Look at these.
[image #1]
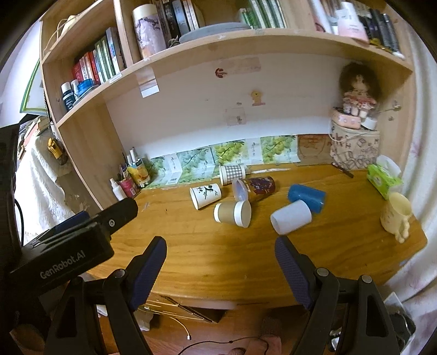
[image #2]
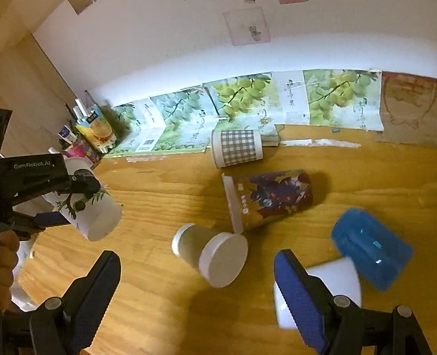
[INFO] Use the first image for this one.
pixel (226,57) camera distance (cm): 44.2
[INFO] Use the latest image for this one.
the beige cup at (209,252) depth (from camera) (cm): 25.5
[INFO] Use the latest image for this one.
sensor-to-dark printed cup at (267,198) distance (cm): 28.7
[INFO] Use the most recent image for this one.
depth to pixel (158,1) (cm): 34.7
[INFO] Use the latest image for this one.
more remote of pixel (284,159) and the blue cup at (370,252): pixel (284,159)
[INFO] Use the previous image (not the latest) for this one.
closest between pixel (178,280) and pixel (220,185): pixel (178,280)
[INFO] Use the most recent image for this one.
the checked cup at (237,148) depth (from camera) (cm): 38.9
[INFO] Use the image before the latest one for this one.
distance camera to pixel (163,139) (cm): 66.6
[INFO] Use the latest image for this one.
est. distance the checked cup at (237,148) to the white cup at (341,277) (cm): 25.6
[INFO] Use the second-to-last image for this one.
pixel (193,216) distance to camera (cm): 50.9
